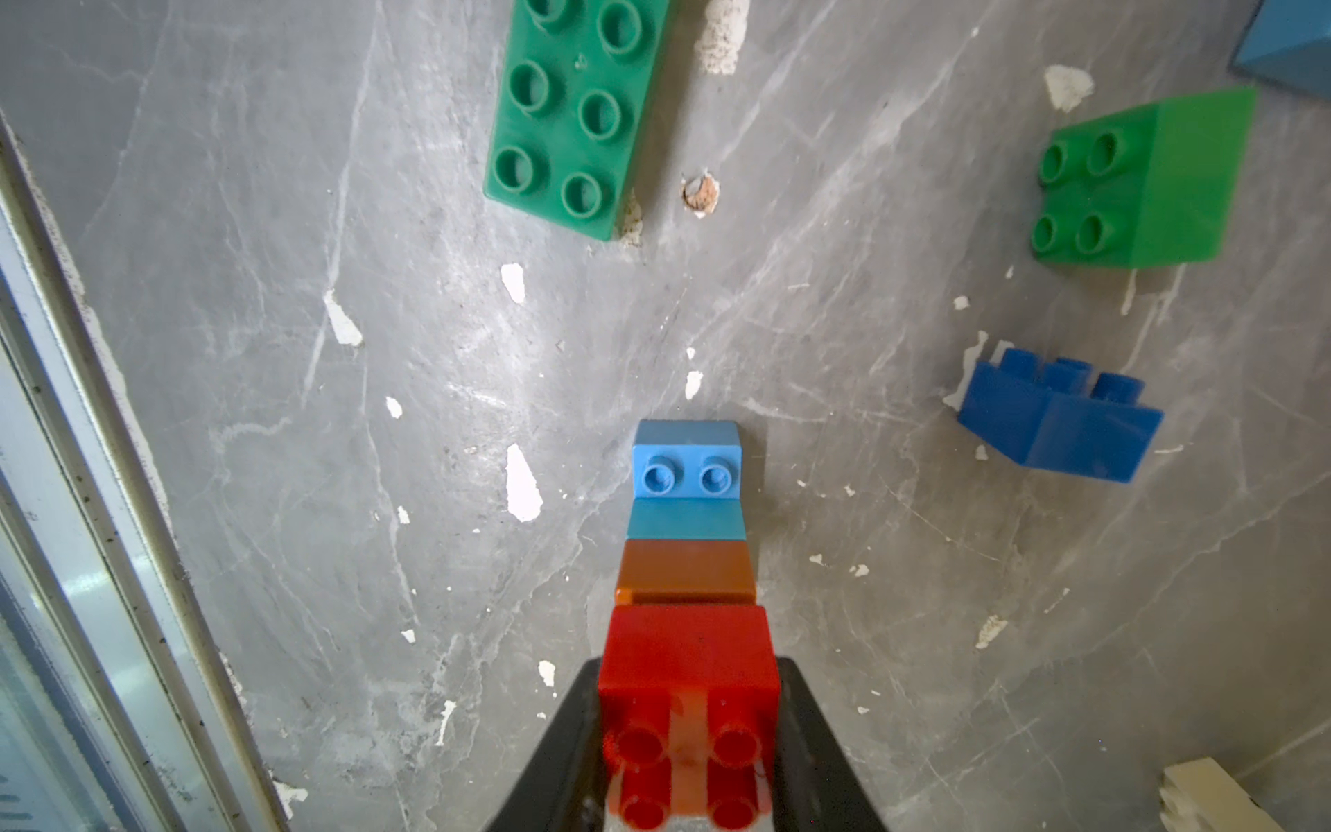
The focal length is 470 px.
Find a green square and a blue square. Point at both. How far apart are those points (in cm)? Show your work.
Green square: at (584, 47), depth ≈ 10.2 cm
Blue square: at (686, 455), depth ≈ 13.4 cm
Gap in the image plane ≈ 8.8 cm
Depth gap = 13.4 − 10.2 = 3.2 cm
Total distance = √(gap in the image plane² + depth gap²) = √(8.8² + 3.2²) = 9.4 cm
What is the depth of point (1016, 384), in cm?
12.8
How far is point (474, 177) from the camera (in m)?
0.13
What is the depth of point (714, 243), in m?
0.14
